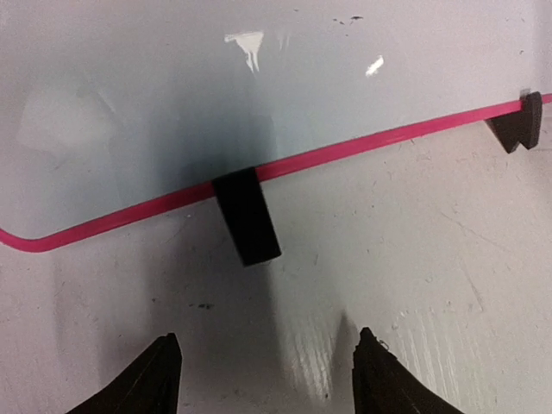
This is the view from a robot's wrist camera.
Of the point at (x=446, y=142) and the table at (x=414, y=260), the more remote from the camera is the point at (x=446, y=142).
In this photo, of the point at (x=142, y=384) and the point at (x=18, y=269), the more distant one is the point at (x=18, y=269).
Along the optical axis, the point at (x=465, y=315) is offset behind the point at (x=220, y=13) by 3.5 cm.
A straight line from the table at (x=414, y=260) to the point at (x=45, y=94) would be 14.9 cm long.
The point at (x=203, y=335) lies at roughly 10.5 cm from the camera.
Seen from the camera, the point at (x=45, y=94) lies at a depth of 6.6 cm.
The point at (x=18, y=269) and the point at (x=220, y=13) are 15.4 cm apart.
